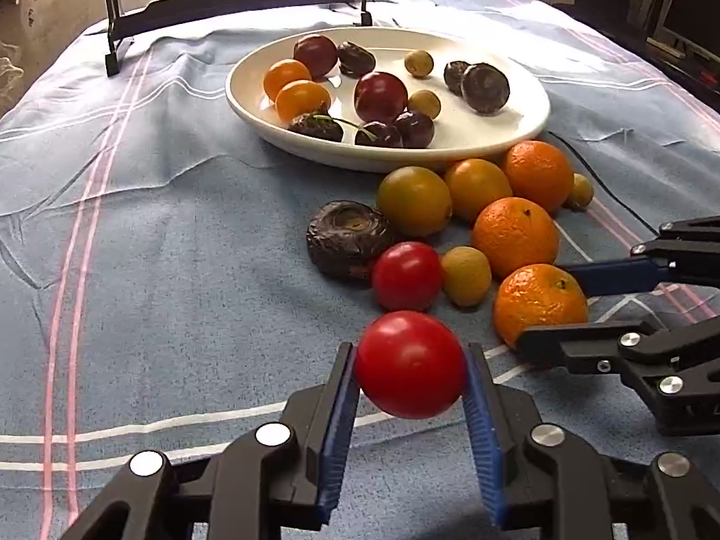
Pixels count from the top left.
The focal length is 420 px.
> Suppose the image is a map with north at the bottom. Is the small yellow fruit at pixel (468,276) north of the dark purple wrinkled fruit at pixel (483,82)?
Options: yes | no
yes
> To get the dark purple wrinkled fruit at pixel (483,82) centred in the shot as soon as possible, should the camera turn right or left?
Options: right | left
right
